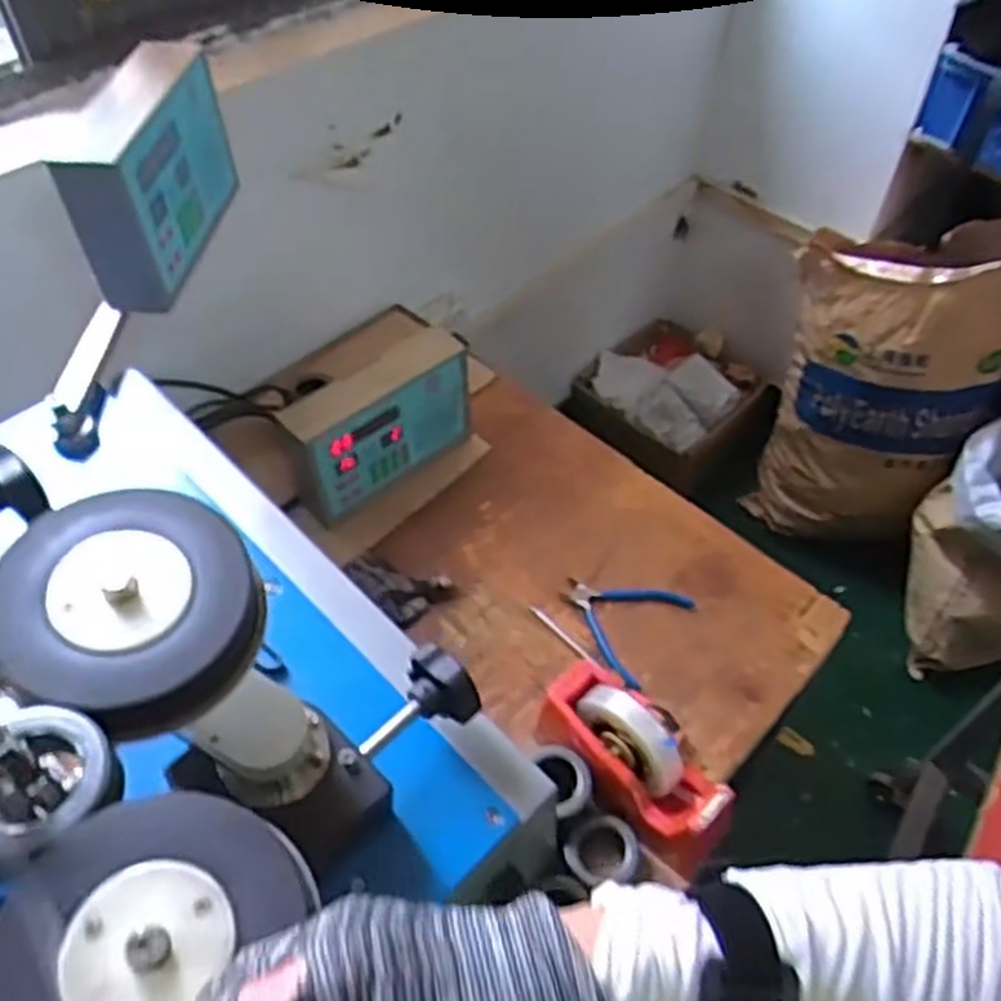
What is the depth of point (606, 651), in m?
1.00
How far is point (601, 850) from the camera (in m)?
0.81
